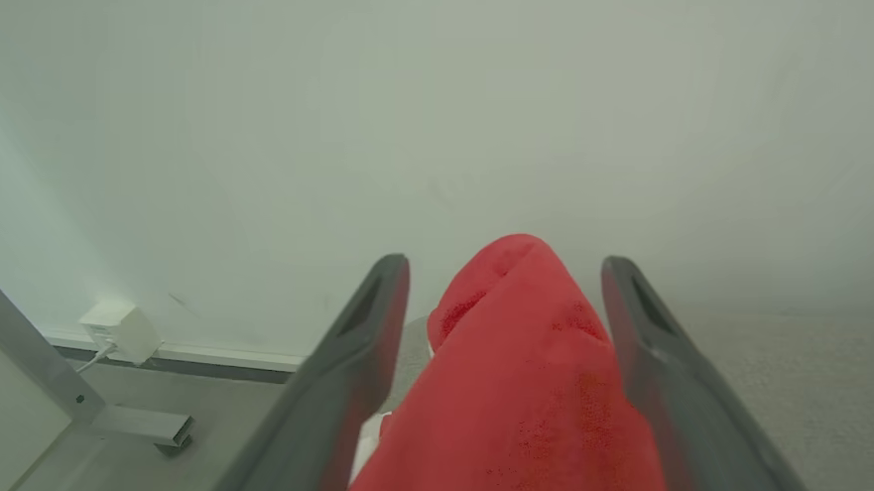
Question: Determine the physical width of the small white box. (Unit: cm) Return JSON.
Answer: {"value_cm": 11.6}

